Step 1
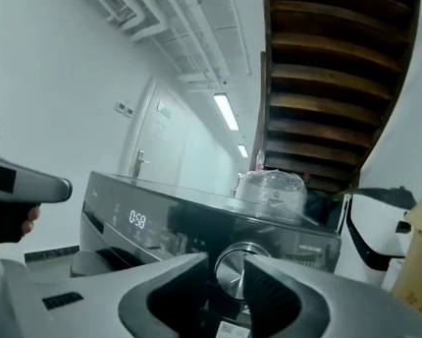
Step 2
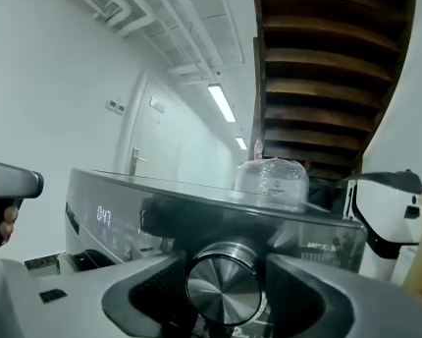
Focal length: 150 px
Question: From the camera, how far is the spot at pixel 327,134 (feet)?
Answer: 4.5

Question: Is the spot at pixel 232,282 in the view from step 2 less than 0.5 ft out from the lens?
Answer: Yes.

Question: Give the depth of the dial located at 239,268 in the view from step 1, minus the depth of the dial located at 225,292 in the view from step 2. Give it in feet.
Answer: 0.2

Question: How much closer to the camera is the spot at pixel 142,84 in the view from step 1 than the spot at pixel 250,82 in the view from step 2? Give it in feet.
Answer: 2.0

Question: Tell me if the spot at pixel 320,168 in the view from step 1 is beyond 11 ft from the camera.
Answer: No.

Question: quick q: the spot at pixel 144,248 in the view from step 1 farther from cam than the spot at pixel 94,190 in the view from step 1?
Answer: No.

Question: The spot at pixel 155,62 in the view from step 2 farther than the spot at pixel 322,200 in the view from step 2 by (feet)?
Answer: 1.2

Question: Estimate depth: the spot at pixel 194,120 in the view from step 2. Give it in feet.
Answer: 9.1

